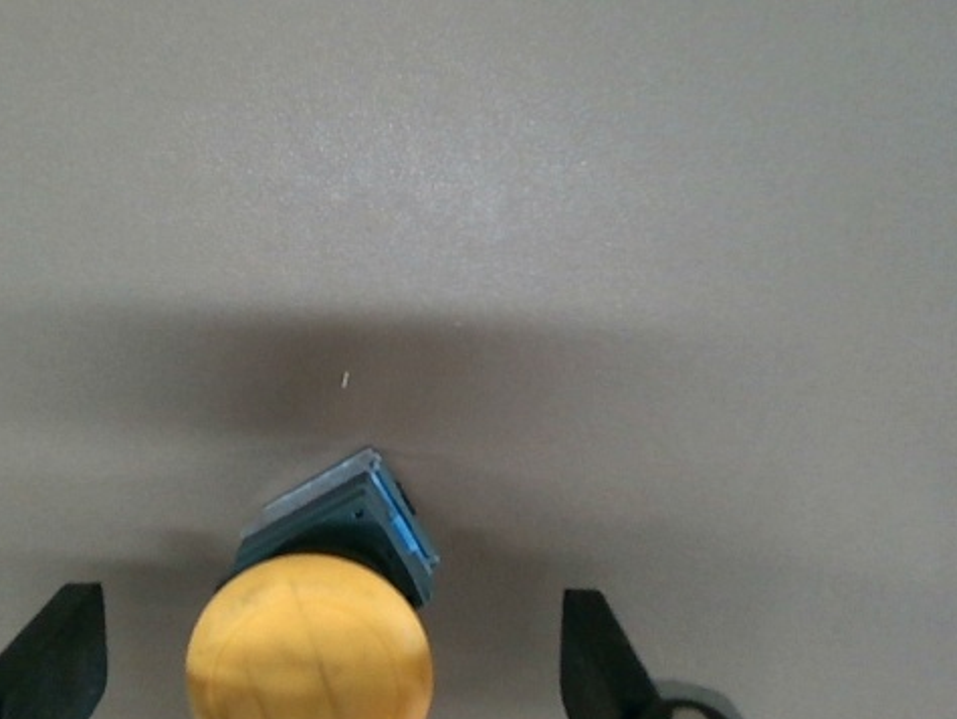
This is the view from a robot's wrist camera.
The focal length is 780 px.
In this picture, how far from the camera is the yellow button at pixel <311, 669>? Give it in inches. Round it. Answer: The yellow button at pixel <311, 669> sits about 5 inches away.
